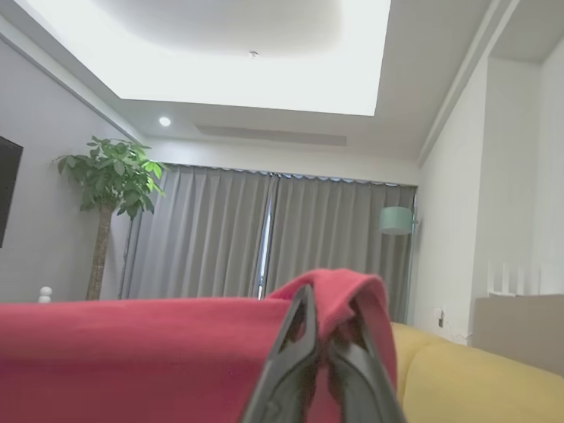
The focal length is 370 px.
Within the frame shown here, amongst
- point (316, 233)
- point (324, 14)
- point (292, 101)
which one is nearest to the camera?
point (324, 14)

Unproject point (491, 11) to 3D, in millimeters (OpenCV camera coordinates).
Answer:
(1025, -977, 1857)

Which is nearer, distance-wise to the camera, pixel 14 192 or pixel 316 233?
pixel 14 192

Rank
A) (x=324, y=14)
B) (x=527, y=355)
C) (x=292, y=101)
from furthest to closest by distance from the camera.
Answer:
(x=292, y=101) → (x=324, y=14) → (x=527, y=355)

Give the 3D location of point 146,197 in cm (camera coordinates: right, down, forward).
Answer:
(-116.1, -10.8, 341.0)

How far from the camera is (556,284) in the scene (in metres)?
1.39

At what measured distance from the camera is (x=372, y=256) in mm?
3620

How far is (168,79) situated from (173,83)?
0.156ft

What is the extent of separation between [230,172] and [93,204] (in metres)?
1.32

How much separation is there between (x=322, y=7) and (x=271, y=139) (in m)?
1.72

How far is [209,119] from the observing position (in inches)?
148.64

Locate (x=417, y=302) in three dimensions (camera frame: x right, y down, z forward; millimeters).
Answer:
(1110, 738, 2915)

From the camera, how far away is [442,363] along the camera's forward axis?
105.9 cm

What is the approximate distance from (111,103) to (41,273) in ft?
5.43

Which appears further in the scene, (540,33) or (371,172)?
(371,172)

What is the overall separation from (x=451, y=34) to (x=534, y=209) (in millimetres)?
1123

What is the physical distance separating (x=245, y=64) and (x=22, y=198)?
1.89 metres

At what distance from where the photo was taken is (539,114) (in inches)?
71.25

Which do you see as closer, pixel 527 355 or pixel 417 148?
pixel 527 355

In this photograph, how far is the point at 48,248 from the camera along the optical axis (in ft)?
10.17

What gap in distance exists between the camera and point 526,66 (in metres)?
1.89

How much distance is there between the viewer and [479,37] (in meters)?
2.02

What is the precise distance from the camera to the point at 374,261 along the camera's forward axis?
141.84 inches
